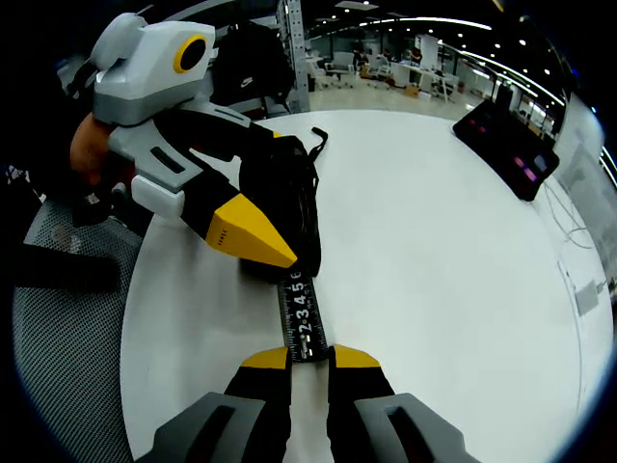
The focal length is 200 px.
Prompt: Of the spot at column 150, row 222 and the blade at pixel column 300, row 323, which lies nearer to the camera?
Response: The blade at pixel column 300, row 323.

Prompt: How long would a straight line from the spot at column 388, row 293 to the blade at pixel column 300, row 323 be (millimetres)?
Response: 70 mm.

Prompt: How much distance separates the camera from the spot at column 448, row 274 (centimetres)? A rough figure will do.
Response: 15 cm.

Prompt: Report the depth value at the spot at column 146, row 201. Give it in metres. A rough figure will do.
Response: 0.07 m.

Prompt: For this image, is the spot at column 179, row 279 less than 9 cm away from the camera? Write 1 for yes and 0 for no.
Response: 0

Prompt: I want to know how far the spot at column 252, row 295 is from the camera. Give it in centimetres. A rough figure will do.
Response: 16 cm.

